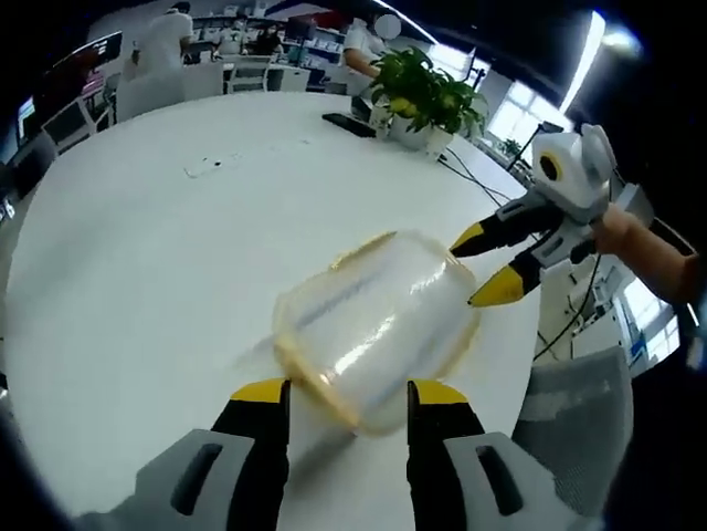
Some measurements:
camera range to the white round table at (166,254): 19 centimetres.
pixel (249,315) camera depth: 19 centimetres.
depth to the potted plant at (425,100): 50 centimetres.
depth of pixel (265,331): 19 centimetres.
